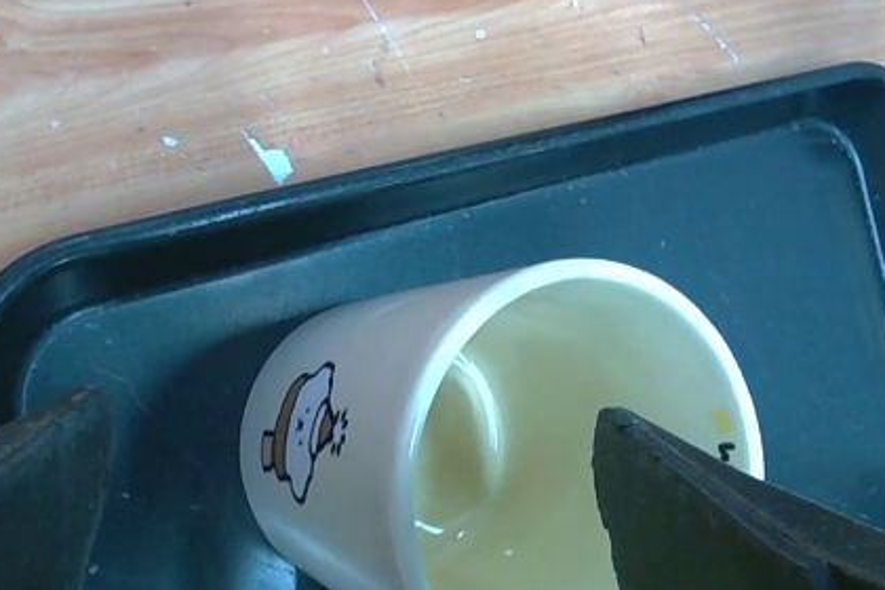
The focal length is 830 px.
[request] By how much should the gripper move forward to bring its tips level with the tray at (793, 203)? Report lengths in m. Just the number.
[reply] 0.148
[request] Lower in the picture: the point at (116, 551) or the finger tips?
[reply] the point at (116, 551)
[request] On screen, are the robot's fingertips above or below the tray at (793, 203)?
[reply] below
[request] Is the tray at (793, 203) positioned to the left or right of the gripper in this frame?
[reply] right
